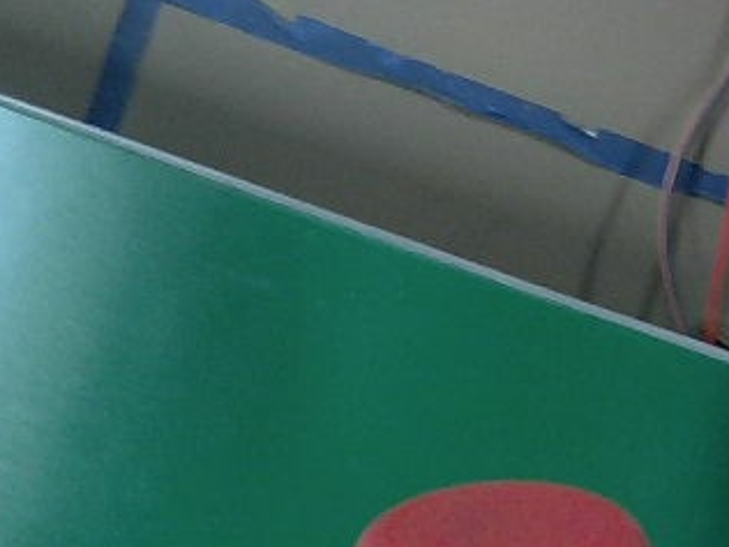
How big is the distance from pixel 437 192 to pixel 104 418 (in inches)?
4.43

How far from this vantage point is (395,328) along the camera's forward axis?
0.238 m

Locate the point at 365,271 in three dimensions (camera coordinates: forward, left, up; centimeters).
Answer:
(23.7, 0.0, 0.0)

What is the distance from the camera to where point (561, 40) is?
295 mm

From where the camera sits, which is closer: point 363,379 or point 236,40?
point 363,379

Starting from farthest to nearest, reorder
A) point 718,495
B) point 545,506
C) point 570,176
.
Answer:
point 570,176 > point 718,495 > point 545,506

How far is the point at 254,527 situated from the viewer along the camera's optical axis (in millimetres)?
245

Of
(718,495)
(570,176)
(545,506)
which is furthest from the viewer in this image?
(570,176)

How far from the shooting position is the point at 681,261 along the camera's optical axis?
0.978ft

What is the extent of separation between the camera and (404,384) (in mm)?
239

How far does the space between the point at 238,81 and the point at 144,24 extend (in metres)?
0.031

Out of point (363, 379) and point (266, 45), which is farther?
point (266, 45)

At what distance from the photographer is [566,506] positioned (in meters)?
0.153

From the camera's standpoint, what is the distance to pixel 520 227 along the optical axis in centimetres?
30.2

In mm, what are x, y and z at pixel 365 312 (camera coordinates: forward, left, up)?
(238, 0, -9)

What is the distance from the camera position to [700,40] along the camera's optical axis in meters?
0.292

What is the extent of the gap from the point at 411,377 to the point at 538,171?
0.291 feet

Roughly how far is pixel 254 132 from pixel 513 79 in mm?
74

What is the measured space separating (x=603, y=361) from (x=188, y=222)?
0.097 metres

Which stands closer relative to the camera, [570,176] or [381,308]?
[381,308]

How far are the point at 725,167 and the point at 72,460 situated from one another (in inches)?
7.43

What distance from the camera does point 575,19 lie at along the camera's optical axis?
0.294m

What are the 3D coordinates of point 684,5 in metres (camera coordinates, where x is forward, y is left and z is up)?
(0.291, -0.088, 0.074)
